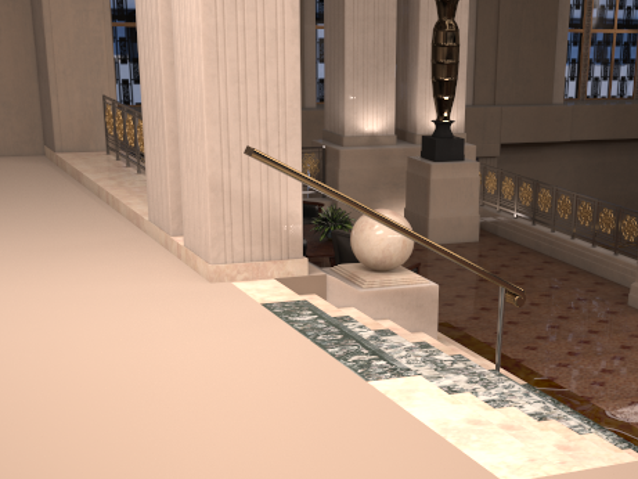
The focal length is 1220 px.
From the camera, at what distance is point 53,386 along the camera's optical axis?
6665mm

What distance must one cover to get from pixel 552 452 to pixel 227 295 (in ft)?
10.5

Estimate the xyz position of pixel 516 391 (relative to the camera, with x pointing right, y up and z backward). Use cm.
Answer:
(134, -101, -821)

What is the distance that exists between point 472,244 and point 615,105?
1120 cm

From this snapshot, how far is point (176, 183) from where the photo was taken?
9854mm

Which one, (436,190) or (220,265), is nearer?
(220,265)

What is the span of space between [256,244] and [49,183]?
15.0 ft

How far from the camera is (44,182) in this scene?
13079mm

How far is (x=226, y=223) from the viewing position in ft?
29.3

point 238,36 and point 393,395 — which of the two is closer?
point 393,395

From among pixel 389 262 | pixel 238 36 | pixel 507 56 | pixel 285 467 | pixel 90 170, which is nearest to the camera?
pixel 285 467

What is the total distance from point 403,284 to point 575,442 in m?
2.93

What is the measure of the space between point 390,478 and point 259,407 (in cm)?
115

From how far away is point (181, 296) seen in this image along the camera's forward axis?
8565 mm

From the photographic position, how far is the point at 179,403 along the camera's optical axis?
6399 mm

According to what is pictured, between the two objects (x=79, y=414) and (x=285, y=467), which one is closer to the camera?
(x=285, y=467)

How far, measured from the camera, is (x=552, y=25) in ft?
80.7

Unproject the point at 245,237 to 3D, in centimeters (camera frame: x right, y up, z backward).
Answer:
(-52, 0, -902)

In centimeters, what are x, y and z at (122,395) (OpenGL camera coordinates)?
(-104, -82, -653)

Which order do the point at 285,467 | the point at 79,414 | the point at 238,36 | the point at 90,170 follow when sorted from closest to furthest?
1. the point at 285,467
2. the point at 79,414
3. the point at 238,36
4. the point at 90,170

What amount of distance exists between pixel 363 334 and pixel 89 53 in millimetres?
7022

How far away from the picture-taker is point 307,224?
13.9m

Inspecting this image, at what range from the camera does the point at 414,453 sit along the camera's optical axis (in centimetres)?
569
